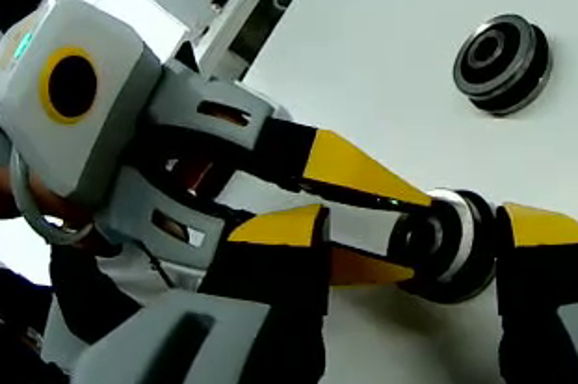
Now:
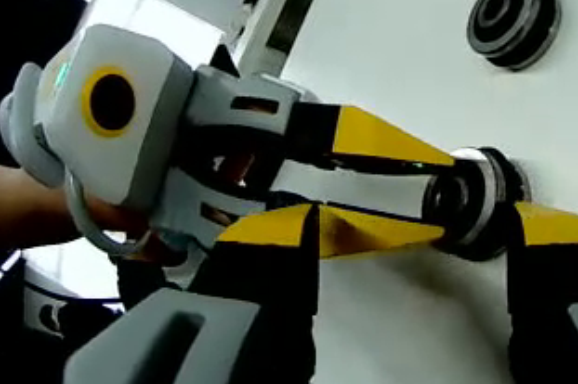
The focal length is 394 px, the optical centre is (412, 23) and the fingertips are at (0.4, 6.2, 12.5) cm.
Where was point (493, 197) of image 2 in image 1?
[469, 241]
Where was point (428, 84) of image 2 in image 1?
[405, 117]
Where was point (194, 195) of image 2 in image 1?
[146, 199]
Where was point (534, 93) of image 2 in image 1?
[521, 137]
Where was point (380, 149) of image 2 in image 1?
[354, 180]
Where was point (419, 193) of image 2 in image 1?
[387, 230]
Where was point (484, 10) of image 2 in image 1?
[474, 50]
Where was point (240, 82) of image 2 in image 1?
[210, 85]
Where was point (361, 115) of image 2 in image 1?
[338, 142]
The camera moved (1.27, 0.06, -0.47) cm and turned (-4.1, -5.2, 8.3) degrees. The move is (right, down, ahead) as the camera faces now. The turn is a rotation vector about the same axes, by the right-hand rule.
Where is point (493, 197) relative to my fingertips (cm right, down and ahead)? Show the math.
In image 1: (469, 241)
Lens distortion: too large to triangulate
Estimated depth ≈ 12.0 cm
Right of the camera ≈ 2.7 cm
Down from the camera ≈ 5.8 cm
From the fingertips = (right, down, depth) - fingertips = (2.7, 5.8, 12.0) - (0.4, 6.2, 12.5) = (2.3, -0.4, -0.5) cm
Between the fingers? maybe
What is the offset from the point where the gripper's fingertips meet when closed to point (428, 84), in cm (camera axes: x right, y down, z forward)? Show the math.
In image 1: (405, 117)
Lens distortion: small
Corrected for the turn = (405, 117) rotated by (4.1, 5.2, -8.3) degrees = (452, 85)
Disparity in x = 452 - 428 = 24 px
Pixels from centre = 452 - 412 = 40 px
Depth = (focal length × move right - pixels from centre × move ahead) / disparity = (394 × 1.27 - 40 × (-0.47)) / 24 = (500.38 - (-18.8)) / 24 = 519.18 / 24 = 21.6 cm
Right of the camera = (x - centre x) × depth / focal length = (428 - 412) × 21.6 / 394 = 0.9 cm
Down from the camera = (y - centre y) × depth / focal length = (84 - 23) × 21.6 / 394 = 3.3 cm
From the fingertips = (right, down, depth) - fingertips = (0.9, 3.3, 21.6) - (0.4, 6.2, 12.5) = (0.5, -2.9, 9.1) cm
Between the fingers? no
